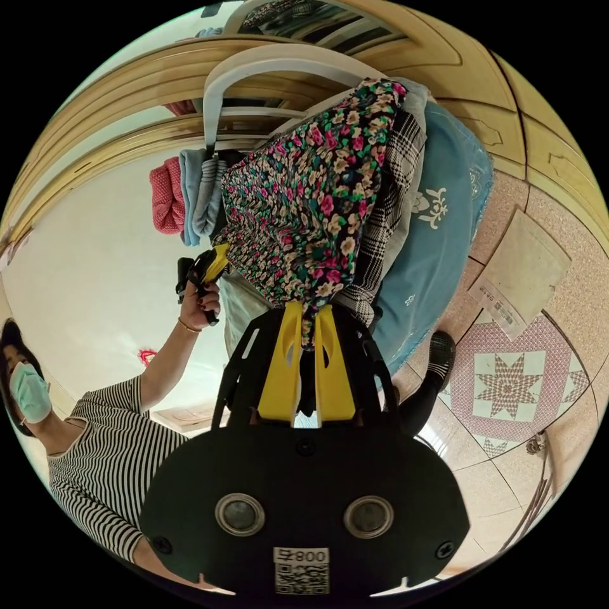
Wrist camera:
How much is the distance from the spot at (174, 219) to the spot at (188, 240)? (in mm) Return JSON. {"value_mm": 89}
Work out how far the spot at (443, 233) is from the camera's viewpoint. (in mm) Return JSON. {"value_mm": 195}
Distance of the spot at (261, 408) from the lens? (in mm) Return JSON. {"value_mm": 62}
